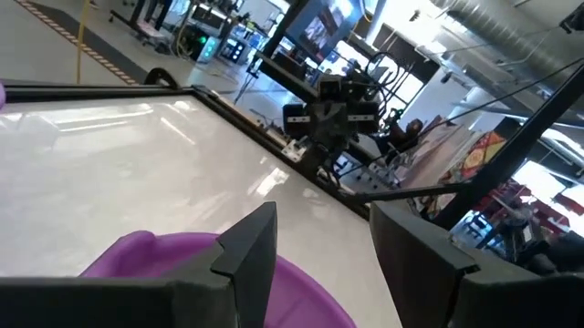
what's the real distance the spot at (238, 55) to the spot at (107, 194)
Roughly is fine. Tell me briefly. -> Straight line: 17 ft.
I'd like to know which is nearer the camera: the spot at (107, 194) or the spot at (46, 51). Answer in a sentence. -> The nearer one is the spot at (107, 194).
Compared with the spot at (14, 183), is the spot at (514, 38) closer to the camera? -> No
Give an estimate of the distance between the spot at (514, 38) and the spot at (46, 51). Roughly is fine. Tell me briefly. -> 15 ft
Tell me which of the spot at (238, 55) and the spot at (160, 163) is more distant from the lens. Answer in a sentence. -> That would be the spot at (238, 55).
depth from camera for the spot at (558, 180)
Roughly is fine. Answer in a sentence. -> It's roughly 14 ft from the lens.
